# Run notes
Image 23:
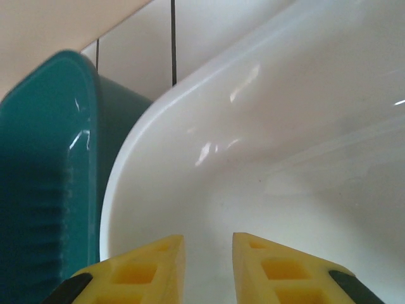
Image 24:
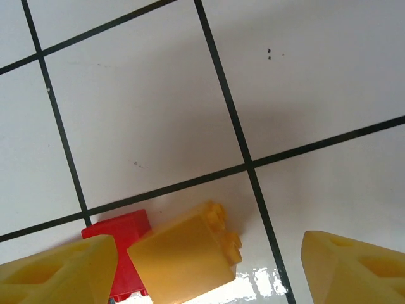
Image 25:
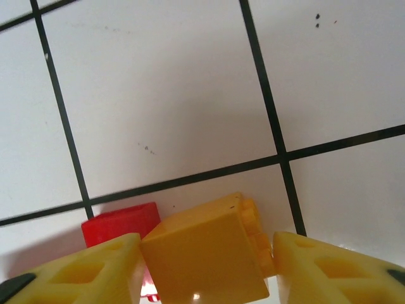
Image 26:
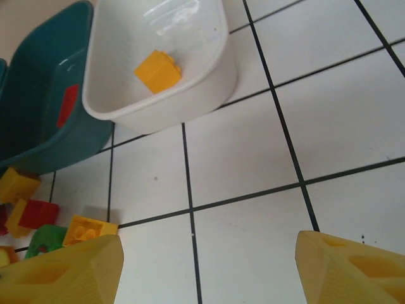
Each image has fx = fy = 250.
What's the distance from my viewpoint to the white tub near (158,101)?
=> The depth of the white tub near (158,101) is 8.6 inches.
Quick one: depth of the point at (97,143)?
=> The range from the camera to the point at (97,143) is 11.8 inches.
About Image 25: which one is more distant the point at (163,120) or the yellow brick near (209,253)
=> Comparing how far the point at (163,120) and the yellow brick near (209,253) are from the camera, the farther is the point at (163,120).
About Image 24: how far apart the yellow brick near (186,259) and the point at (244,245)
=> The yellow brick near (186,259) and the point at (244,245) are 1.6 inches apart.
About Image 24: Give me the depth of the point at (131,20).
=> The point at (131,20) sits 5.5 inches from the camera.
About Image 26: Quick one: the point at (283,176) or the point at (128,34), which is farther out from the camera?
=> From the camera's viewpoint, the farther of the point at (128,34) and the point at (283,176) is the point at (128,34).
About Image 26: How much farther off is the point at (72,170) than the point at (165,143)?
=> Along the optical axis, the point at (72,170) is offset behind the point at (165,143) by 1.9 inches.
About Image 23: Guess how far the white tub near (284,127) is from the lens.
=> Along the camera's viewing axis, the white tub near (284,127) is 4.6 inches out.
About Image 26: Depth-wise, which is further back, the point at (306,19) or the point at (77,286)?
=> Of the point at (306,19) and the point at (77,286), the camera is farther from the point at (306,19).
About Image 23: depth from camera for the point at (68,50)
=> The z-distance from the camera to the point at (68,50) is 5.1 inches.
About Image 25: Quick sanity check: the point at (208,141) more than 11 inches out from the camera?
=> no
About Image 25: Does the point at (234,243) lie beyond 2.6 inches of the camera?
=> yes
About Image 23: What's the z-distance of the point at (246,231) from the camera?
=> The distance between the camera and the point at (246,231) comes out to 4.9 inches.
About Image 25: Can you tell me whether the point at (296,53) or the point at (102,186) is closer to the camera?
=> The nearer to the camera, of the point at (296,53) and the point at (102,186), is the point at (296,53).
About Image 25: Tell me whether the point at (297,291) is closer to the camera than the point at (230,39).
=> yes
